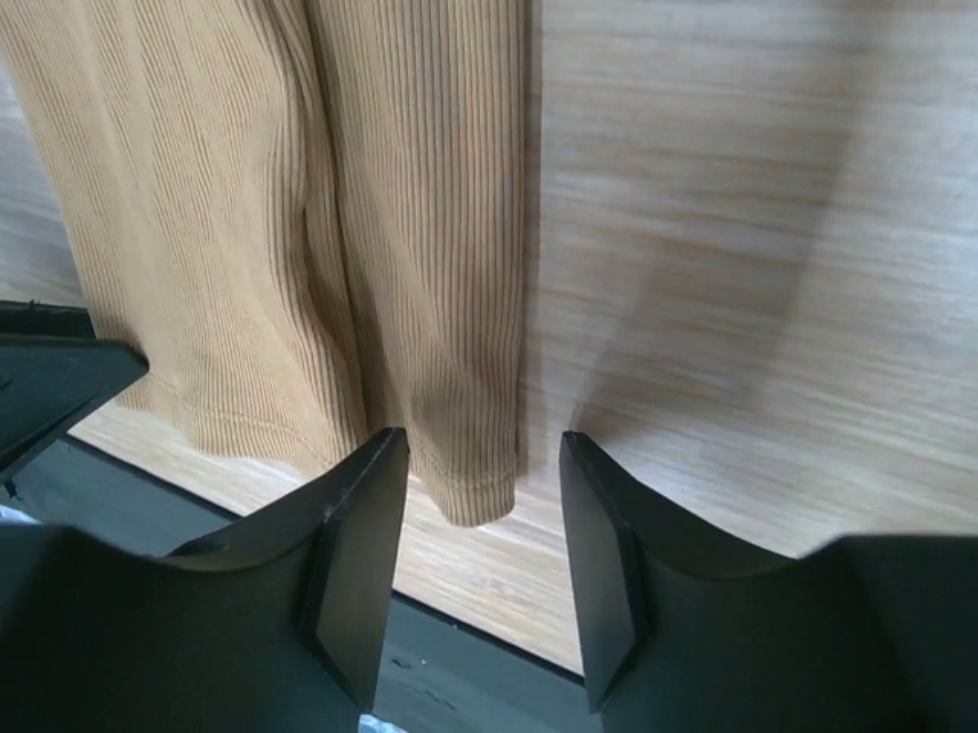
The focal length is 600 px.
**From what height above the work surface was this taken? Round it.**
11 cm

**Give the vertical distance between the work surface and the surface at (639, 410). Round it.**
0 cm

